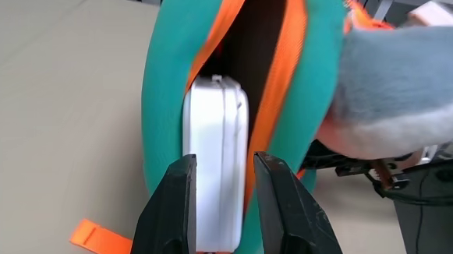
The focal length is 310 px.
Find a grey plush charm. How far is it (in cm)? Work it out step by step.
Location: (391, 110)
Edge pixels: (385, 30), (385, 156)
Apparent span = 156 - 30 = 126 px
Actual span ≈ 6.4 cm
Depth = focal length × actual span / apparent span = 310 × 6.4 / 126 = 15.7 cm
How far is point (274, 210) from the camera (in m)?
0.093
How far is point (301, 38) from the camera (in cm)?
14.2
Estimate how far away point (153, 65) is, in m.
0.151
